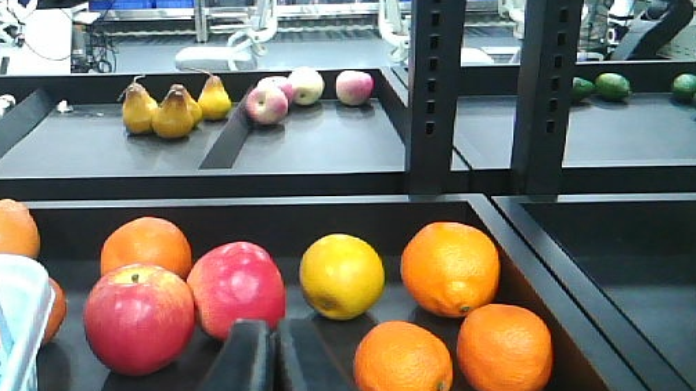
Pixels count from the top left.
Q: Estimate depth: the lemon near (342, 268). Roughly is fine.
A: 66 cm
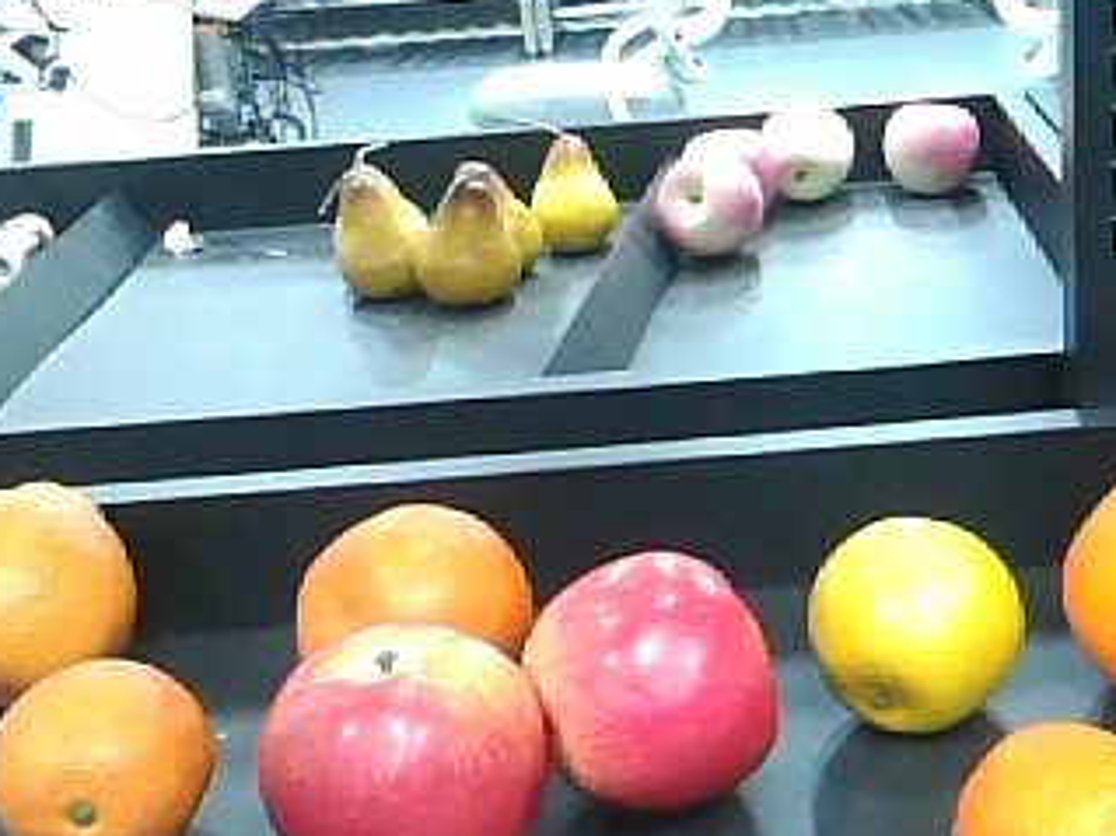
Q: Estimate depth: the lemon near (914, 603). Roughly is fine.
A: 66 cm
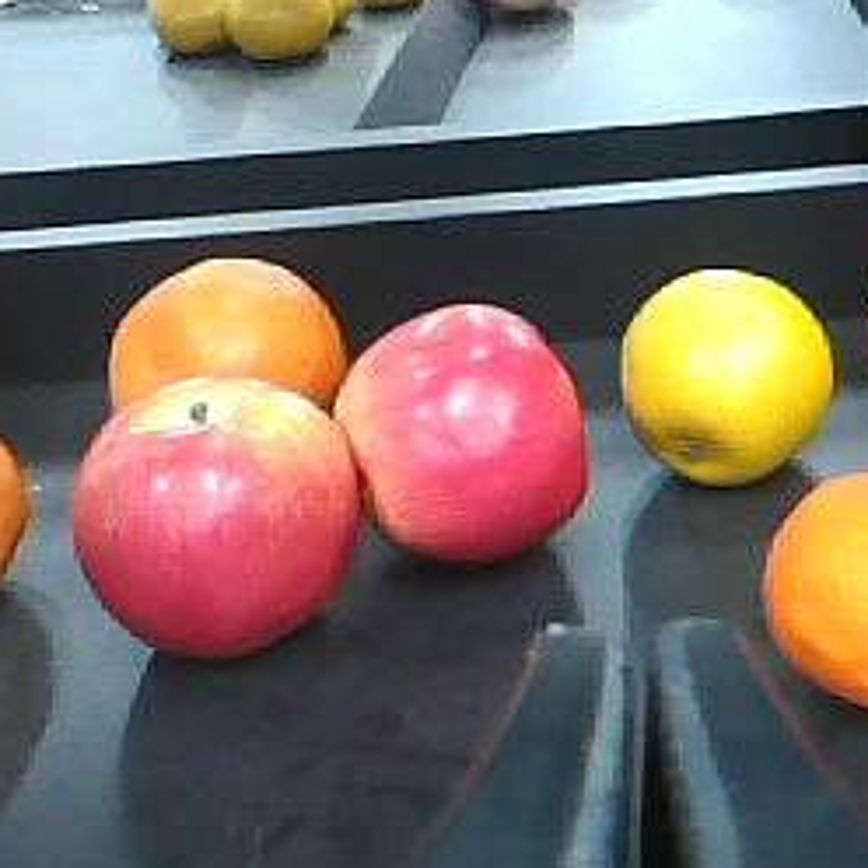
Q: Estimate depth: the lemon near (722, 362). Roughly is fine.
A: 66 cm
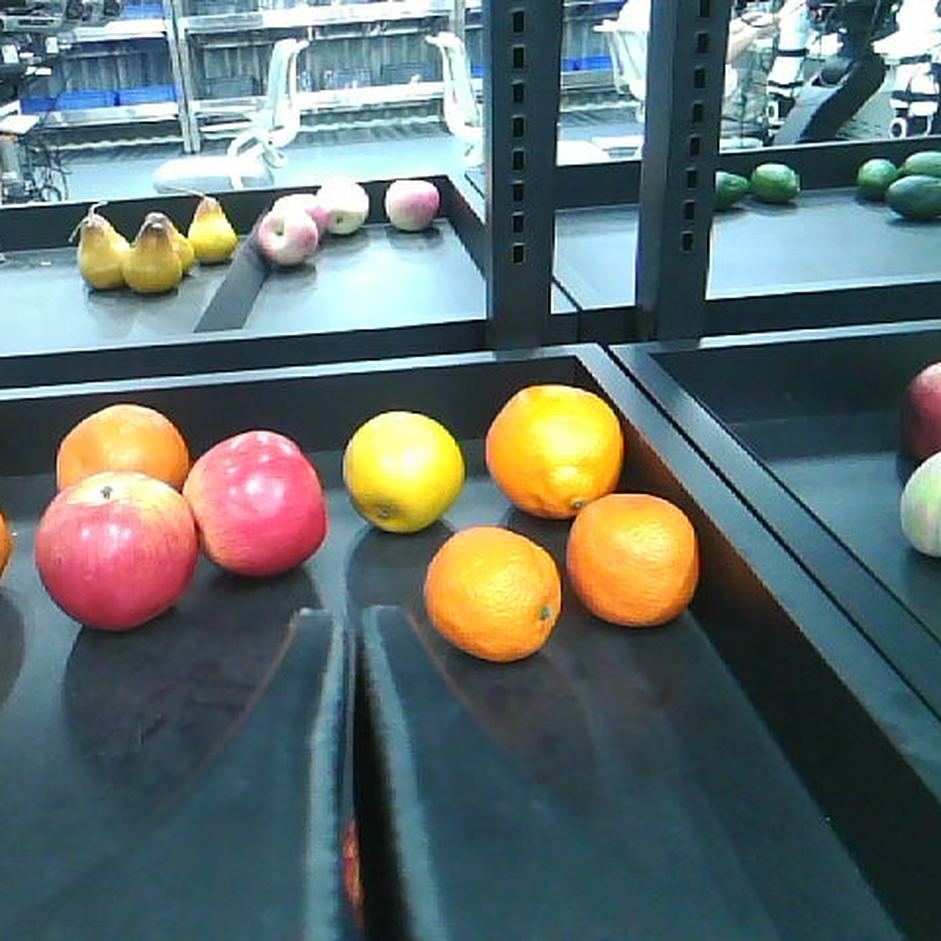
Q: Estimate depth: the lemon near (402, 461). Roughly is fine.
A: 66 cm
